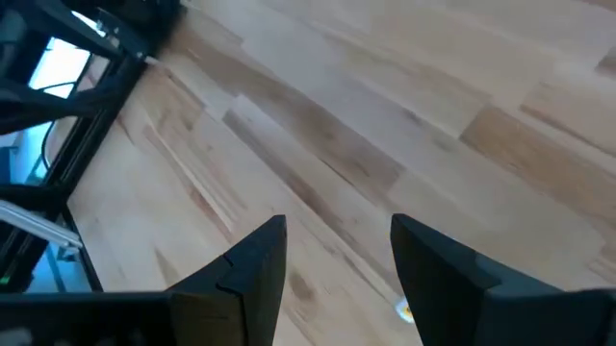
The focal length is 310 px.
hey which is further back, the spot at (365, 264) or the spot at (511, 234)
spot at (365, 264)
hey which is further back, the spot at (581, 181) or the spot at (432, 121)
spot at (432, 121)
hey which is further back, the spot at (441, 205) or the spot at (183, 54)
spot at (183, 54)
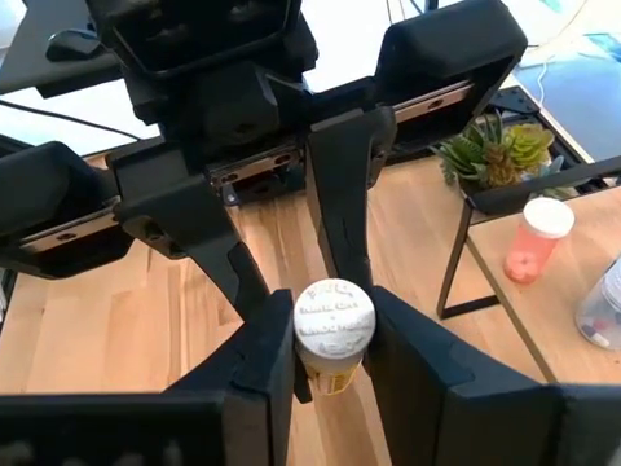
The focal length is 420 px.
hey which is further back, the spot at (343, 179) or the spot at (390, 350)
spot at (343, 179)
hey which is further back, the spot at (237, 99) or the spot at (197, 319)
spot at (197, 319)
